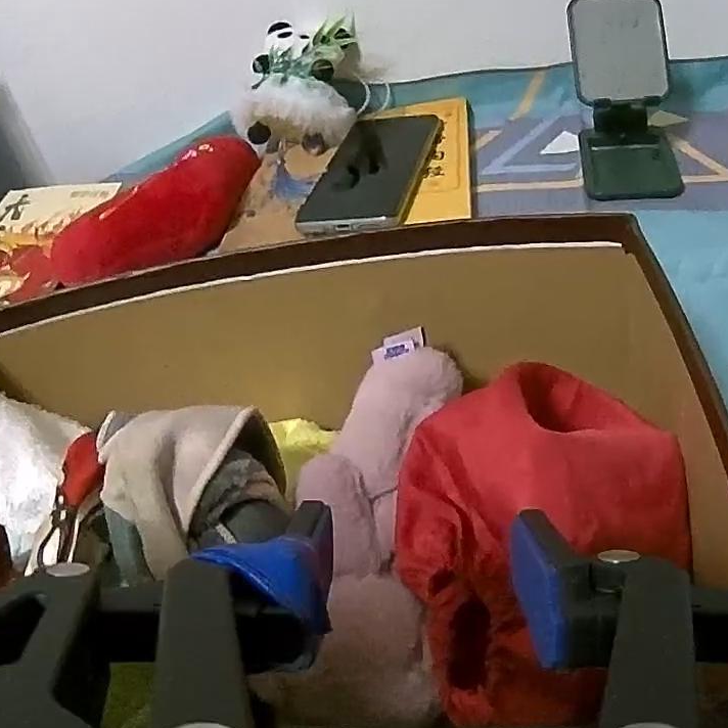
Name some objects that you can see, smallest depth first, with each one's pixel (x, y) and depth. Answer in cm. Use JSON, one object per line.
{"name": "red fabric bag", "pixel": [541, 437], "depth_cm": 21.3}
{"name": "gray cloth", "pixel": [160, 466], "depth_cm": 22.3}
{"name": "red fabric bag", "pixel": [183, 210], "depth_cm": 50.9}
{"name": "black smartphone", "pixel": [372, 178], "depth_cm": 53.3}
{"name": "panda plush toy", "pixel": [292, 99], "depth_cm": 56.6}

